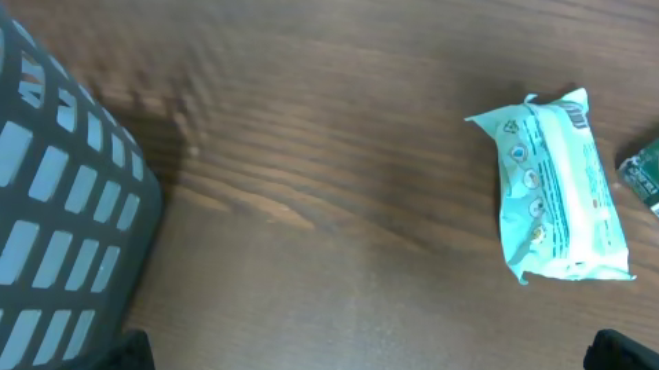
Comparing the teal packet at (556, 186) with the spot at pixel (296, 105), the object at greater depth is the spot at pixel (296, 105).
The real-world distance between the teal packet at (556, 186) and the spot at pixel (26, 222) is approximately 26.0 centimetres.
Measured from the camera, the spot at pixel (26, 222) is 19.2 centimetres away.
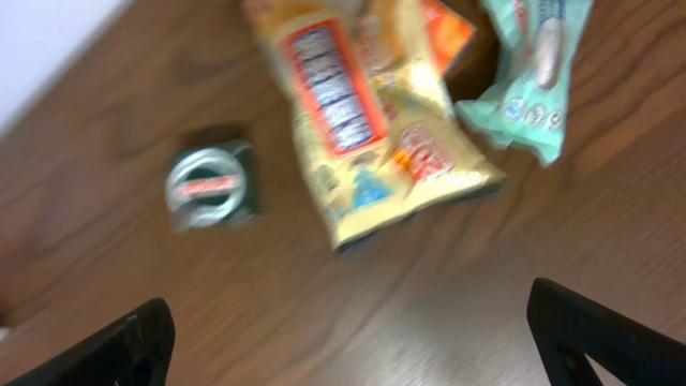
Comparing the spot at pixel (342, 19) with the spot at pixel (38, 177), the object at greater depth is the spot at pixel (38, 177).
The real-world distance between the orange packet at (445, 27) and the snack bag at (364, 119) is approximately 9.0 centimetres.
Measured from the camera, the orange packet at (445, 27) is 24.4 centimetres away.
